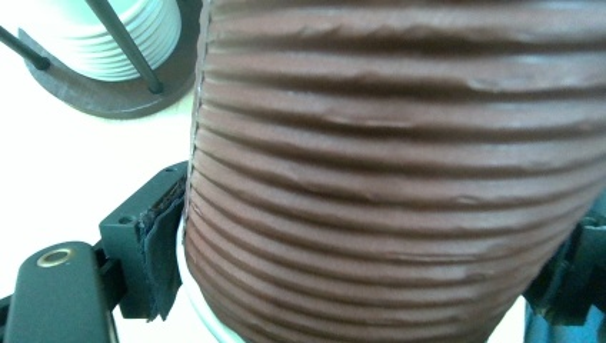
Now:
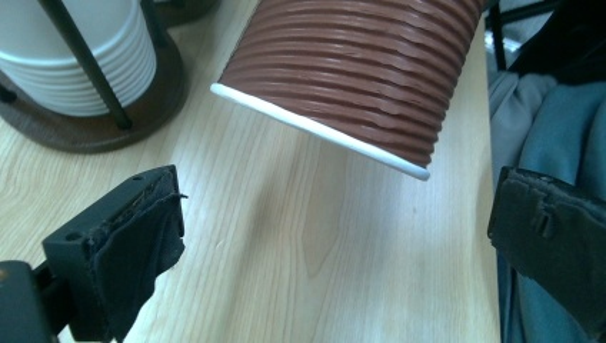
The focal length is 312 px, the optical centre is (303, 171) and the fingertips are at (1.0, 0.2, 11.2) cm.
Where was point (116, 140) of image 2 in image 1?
[150, 105]
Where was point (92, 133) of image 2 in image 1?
[126, 98]
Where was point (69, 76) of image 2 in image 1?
[99, 44]
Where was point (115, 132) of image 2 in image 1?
[147, 96]
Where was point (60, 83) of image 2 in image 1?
[92, 51]
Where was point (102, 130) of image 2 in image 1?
[135, 95]
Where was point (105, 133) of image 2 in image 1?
[138, 98]
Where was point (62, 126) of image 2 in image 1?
[97, 92]
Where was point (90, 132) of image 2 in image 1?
[125, 97]
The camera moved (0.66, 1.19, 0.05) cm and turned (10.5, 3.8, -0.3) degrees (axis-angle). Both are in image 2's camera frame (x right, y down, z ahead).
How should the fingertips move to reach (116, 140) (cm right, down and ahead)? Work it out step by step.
In image 1: (150, 105)
Lens distortion: small
Corrected for the turn = (150, 105) rotated by (-10.5, -3.8, 0.3) degrees = (127, 161)
Parallax in y = 161 - 140 = 21 px
Pixels from centre = 161 - 171 = -10 px
Depth = (focal length * move down - pixels from centre * move ahead) / parallax = (312 * 1.19 - (-10) * 0.05) / 21 = (371.28 - (-0.5)) / 21 = 371.78 / 21 = 17.7 cm
Right of the camera = (x - centre x) * depth / focal length = (116 - 303) * 17.7 / 312 = -10.6 cm
Down from the camera = (y - centre y) * depth / focal length = (140 - 171) * 17.7 / 312 = -1.8 cm
Offset = (right, down, depth) - fingertips = (-10.6, -1.8, 17.7) - (1.0, 0.2, 11.2) = (-11.6, -2.0, 6.5) cm
Between the fingers? no
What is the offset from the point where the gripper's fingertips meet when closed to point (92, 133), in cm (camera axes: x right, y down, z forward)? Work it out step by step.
In image 1: (126, 98)
Lens distortion: small
Corrected for the turn = (126, 98) rotated by (-10.5, -3.8, 0.3) degrees = (103, 154)
Parallax in y = 154 - 133 = 21 px
Pixels from centre = 154 - 171 = -17 px
Depth = (focal length * move down - pixels from centre * move ahead) / parallax = (312 * 1.19 - (-17) * 0.05) / 21 = (371.28 - (-0.85)) / 21 = 372.13 / 21 = 17.7 cm
Right of the camera = (x - centre x) * depth / focal length = (92 - 303) * 17.7 / 312 = -12.0 cm
Down from the camera = (y - centre y) * depth / focal length = (133 - 171) * 17.7 / 312 = -2.2 cm
Offset = (right, down, depth) - fingertips = (-12.0, -2.2, 17.7) - (1.0, 0.2, 11.2) = (-13.0, -2.4, 6.5) cm
Between the fingers? no
